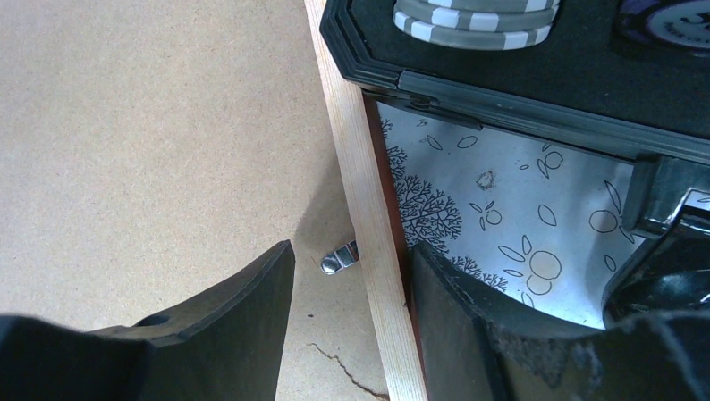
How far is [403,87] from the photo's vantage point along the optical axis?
0.10 metres

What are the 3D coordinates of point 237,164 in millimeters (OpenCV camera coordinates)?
(-51, -15, 167)

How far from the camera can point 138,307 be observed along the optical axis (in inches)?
7.47

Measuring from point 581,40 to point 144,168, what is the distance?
0.594 feet

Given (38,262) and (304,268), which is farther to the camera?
(38,262)

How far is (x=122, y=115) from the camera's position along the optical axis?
0.611 ft

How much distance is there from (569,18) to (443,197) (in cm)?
7.5

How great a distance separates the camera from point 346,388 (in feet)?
0.54

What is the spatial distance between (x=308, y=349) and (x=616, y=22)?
153 millimetres

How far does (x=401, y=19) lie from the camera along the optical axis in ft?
0.31

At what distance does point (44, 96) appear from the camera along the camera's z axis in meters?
0.20

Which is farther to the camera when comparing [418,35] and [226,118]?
[226,118]

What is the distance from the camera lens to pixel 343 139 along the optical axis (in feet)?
0.47

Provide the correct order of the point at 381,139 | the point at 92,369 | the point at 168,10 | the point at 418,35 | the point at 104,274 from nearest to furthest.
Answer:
the point at 92,369 → the point at 418,35 → the point at 381,139 → the point at 168,10 → the point at 104,274

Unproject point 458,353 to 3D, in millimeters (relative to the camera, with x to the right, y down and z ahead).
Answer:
(22, 33, 82)

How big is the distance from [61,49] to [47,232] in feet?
0.32

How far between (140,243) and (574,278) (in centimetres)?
18.9

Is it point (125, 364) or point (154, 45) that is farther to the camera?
point (154, 45)

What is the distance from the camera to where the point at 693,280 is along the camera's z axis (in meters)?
0.10

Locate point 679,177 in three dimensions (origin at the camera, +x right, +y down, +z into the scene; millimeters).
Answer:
(70, -5, 83)

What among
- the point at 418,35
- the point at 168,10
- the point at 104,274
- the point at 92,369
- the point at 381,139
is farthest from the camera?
the point at 104,274

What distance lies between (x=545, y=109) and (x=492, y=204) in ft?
0.19

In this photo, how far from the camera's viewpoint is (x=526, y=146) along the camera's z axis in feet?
0.45
